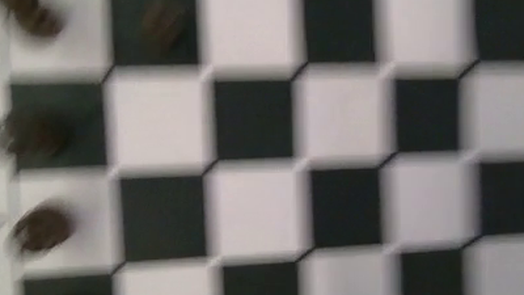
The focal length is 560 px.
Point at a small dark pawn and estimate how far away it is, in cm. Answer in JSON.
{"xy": [45, 227], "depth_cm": 18.9}
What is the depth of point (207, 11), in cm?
22.1
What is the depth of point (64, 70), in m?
0.211
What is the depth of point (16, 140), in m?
0.166
